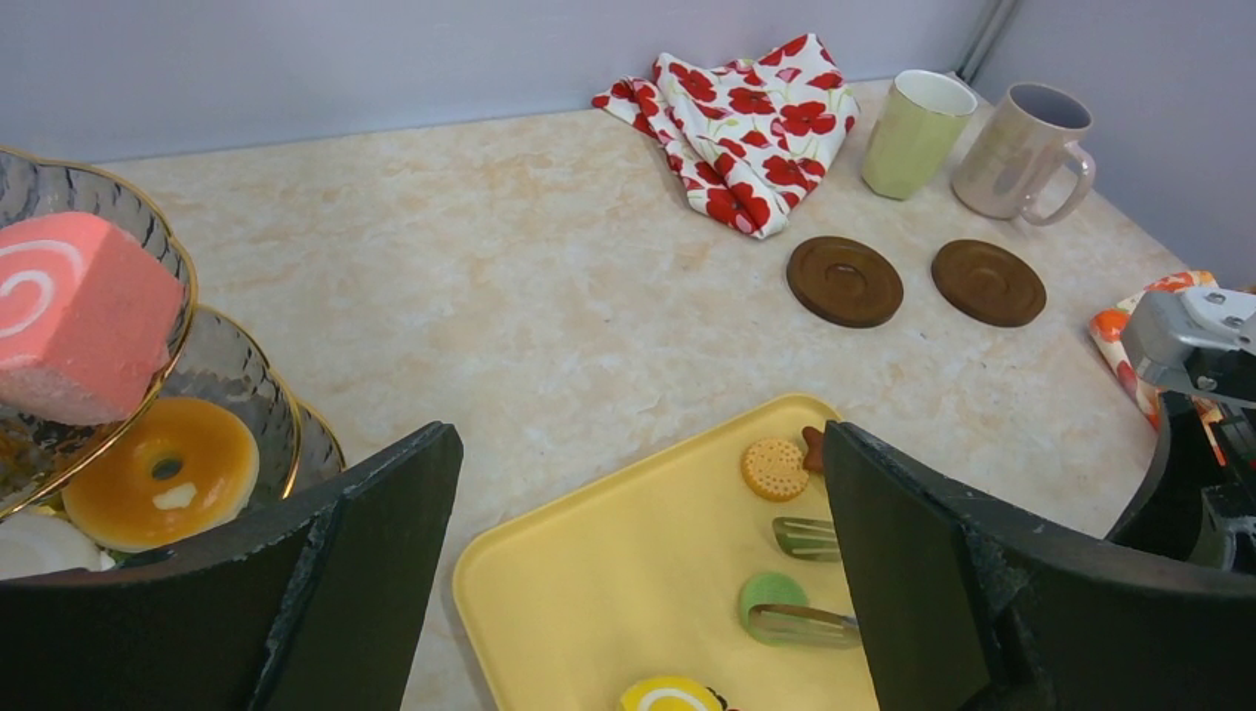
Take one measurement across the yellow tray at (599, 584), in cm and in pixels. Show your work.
Real span ≈ 21.4 cm
Edges: (456, 600), (788, 557)
Apparent span = √((788 - 456)² + (600 - 557)²) = 335 px
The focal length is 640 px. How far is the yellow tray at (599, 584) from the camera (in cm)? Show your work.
Depth = focal length × real span / apparent span = 640 × 21.4 / 335 = 40.9 cm
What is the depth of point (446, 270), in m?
0.552
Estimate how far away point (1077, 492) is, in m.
0.493
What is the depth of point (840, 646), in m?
0.396
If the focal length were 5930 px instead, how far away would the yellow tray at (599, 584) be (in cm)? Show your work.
Depth = focal length × real span / apparent span = 5930 × 21.4 / 335 = 378.8 cm
